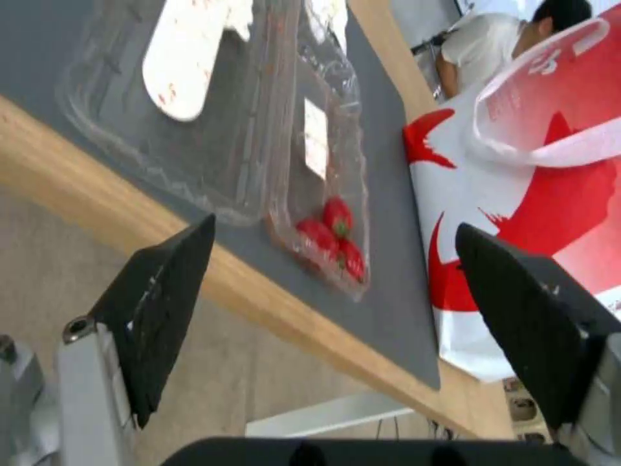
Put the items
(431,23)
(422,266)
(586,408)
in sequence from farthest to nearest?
(431,23) > (422,266) > (586,408)

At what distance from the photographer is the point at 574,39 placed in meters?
0.322

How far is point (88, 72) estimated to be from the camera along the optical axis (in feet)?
0.494

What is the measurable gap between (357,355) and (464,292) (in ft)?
0.596

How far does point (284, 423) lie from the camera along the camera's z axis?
875 millimetres

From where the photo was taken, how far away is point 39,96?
0.437 ft

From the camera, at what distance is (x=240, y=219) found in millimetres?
199

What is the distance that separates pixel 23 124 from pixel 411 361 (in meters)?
0.326

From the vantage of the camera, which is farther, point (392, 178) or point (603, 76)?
point (392, 178)

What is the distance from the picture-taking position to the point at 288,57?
0.287 meters

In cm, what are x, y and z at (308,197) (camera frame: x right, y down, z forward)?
(-0.2, -2.3, 26.1)

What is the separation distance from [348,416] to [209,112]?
69.0 cm

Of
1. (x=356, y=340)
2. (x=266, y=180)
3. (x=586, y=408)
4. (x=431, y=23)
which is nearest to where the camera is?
(x=586, y=408)

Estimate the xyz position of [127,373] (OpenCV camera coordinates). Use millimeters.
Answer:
(-45, 26, 76)

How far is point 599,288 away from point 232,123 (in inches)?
13.86

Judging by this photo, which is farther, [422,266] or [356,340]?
[422,266]

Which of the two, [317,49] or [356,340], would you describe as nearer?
[356,340]

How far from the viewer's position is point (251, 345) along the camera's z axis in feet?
3.496

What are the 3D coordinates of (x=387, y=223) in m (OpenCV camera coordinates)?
(0.091, -0.010, 0.374)

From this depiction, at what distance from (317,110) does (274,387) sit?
3.096 ft

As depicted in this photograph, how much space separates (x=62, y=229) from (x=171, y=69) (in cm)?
75.5

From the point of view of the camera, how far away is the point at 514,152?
31.6 cm

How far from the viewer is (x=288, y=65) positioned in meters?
0.283
